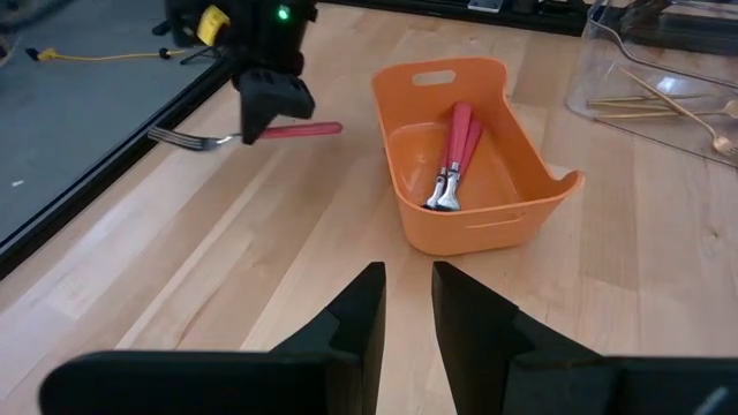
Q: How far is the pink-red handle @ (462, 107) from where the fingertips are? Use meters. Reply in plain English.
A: Straight-line range from the fingertips to the pink-red handle @ (462, 107): 0.341 meters.
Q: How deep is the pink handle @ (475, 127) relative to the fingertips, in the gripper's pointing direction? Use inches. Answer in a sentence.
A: Projected onto the approach axis, the distance from the fingertips to the pink handle @ (475, 127) comes to 12.8 inches.
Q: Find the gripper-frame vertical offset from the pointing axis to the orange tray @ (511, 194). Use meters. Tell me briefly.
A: The gripper should go 0.054 meters down.
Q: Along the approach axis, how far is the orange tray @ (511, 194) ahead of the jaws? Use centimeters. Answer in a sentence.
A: The orange tray @ (511, 194) lies ahead of the gripper tips, along the gripper axis, by 25.5 centimeters.
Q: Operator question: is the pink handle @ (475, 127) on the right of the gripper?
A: yep
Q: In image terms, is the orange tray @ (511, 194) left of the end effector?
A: nope
